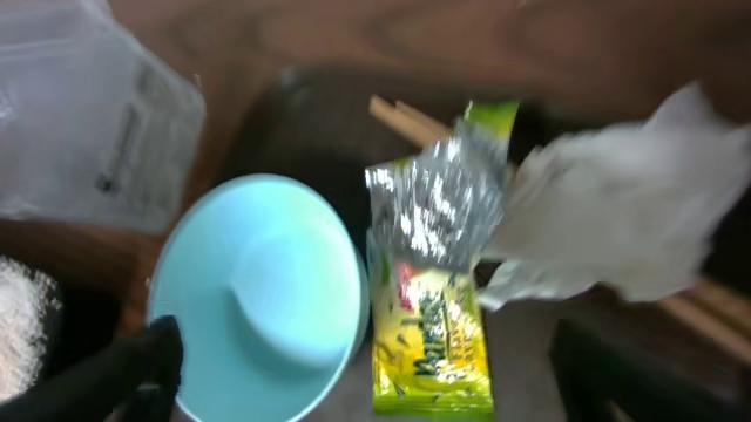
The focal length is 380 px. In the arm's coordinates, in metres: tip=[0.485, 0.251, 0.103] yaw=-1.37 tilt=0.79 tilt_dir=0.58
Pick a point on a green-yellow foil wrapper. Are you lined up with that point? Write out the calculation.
Green-yellow foil wrapper: at (428, 317)
Going straight down, the gripper lands at: (443, 338)
Offset right in the picture ≈ -0.007 m
Offset up in the picture ≈ 0.011 m
Picture right, in the arm's axes = (cos(yaw), sin(yaw)) = (cos(-1.37), sin(-1.37)) = (0.199, -0.980)
Picture up, in the arm's axes = (-sin(yaw), cos(yaw)) = (0.980, 0.199)
Move = offset right × picture right + offset up × picture up = -0.007 × (0.199, -0.980) + 0.011 × (0.980, 0.199) = (0.009, 0.009) m
Goal = tip + move = (0.485, 0.251) + (0.009, 0.009) = (0.494, 0.260) m
Length of the move = √(0.009² + 0.009²) = 0.013 m
Lined up (within 0.02 m)? 0.013 < 0.02, so yes
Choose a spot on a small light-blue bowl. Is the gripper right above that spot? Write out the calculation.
Small light-blue bowl: at (259, 294)
Going straight down, the gripper lands at: (443, 338)
Offset right in the picture ≈ -0.110 m
Offset up in the picture ≈ 0.023 m
Picture right, in the arm's axes = (cos(yaw), sin(yaw)) = (cos(-1.37), sin(-1.37)) = (0.199, -0.980)
Picture up, in the arm's axes = (-sin(yaw), cos(yaw)) = (0.980, 0.199)
Move = offset right × picture right + offset up × picture up = -0.110 × (0.199, -0.980) + 0.023 × (0.980, 0.199) = (0.001, 0.112) m
Goal = tip + move = (0.485, 0.251) + (0.001, 0.112) = (0.486, 0.363) m
Length of the move = √(0.001² + 0.112²) = 0.112 m
Lined up (within 0.02 m)? 0.112 ≥ 0.02, so no
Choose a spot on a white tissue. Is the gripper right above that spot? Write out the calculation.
White tissue: at (622, 223)
Going straight down, the gripper lands at: (443, 338)
Offset right in the picture ≈ 0.076 m
Offset up in the picture ≈ 0.045 m
Picture right, in the arm's axes = (cos(yaw), sin(yaw)) = (cos(-1.37), sin(-1.37)) = (0.199, -0.980)
Picture up, in the arm's axes = (-sin(yaw), cos(yaw)) = (0.980, 0.199)
Move = offset right × picture right + offset up × picture up = 0.076 × (0.199, -0.980) + 0.045 × (0.980, 0.199) = (0.059, -0.066) m
Goal = tip + move = (0.485, 0.251) + (0.059, -0.066) = (0.544, 0.185) m
Length of the move = √(0.059² + (-0.066)²) = 0.089 m
Lined up (within 0.02 m)? 0.089 ≥ 0.02, so no
